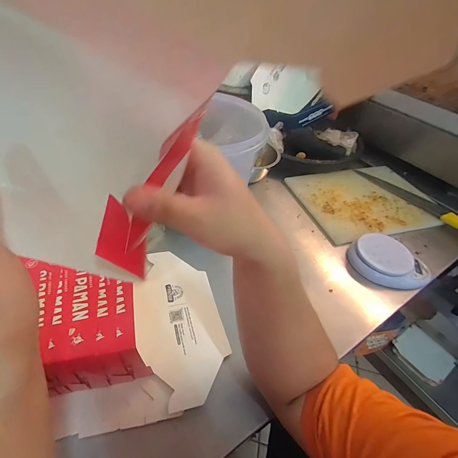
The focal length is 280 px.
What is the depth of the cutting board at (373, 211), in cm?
72.2
